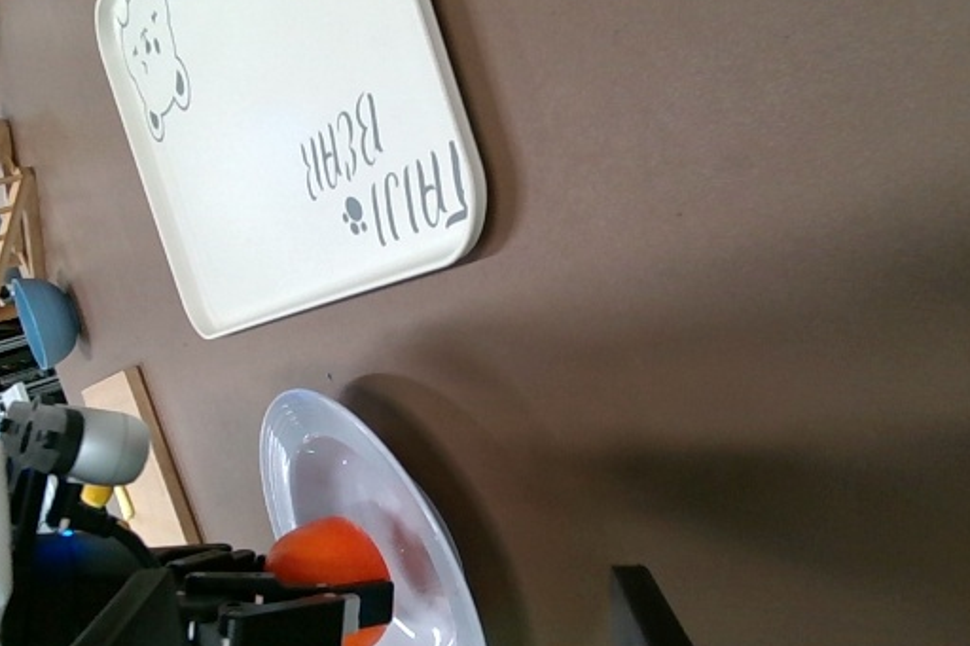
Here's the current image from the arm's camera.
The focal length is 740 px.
> Would telling the robot to swing its gripper rightward in the camera frame send it away from it or toward it, with respect to the orange at (328, 550)?
away from it
> To get the orange at (328, 550) farther from the gripper, should someone slide it left or right in the camera image?
left
